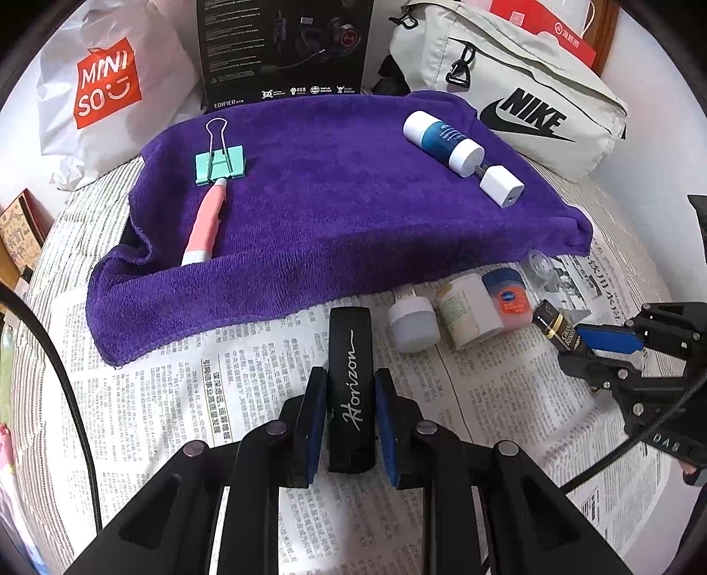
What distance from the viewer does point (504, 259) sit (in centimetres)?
16.7

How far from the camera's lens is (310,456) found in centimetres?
7.1

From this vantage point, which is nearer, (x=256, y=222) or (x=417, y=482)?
(x=417, y=482)

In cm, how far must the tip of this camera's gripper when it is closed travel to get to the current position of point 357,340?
2.0

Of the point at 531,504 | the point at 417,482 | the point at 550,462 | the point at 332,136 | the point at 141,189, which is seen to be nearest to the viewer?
the point at 531,504

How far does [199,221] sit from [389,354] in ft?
0.462

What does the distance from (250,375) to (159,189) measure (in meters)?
0.153

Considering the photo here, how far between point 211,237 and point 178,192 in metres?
0.077

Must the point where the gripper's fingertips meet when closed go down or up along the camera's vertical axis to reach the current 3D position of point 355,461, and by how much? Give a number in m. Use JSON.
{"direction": "down", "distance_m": 0.029}

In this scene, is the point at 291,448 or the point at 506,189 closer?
the point at 291,448

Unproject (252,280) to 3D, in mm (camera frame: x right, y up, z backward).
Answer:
(-44, 12, -117)

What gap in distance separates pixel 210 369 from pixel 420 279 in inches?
4.99

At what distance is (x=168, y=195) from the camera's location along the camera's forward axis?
16.1cm

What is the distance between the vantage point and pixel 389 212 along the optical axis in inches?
6.99

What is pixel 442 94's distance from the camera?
239mm

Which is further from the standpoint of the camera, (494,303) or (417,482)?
(494,303)

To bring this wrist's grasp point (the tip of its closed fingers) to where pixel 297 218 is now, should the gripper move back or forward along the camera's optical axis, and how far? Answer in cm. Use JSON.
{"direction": "forward", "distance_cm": 3.8}

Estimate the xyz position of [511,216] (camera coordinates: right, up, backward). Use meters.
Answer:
(0.140, 0.078, -0.195)

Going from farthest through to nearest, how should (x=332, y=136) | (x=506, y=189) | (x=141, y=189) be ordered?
(x=332, y=136), (x=506, y=189), (x=141, y=189)

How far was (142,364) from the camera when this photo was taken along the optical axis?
0.389ft

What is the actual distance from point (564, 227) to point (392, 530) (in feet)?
0.747

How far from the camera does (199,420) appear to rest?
11.1 centimetres

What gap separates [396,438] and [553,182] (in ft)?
1.276

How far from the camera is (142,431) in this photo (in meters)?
0.101

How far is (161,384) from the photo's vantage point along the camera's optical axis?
11.6 cm

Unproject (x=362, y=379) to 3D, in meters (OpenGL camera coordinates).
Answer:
(0.006, -0.031, -0.116)

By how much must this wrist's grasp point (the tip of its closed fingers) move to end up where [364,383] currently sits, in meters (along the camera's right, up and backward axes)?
(0.007, 0.002, 0.016)
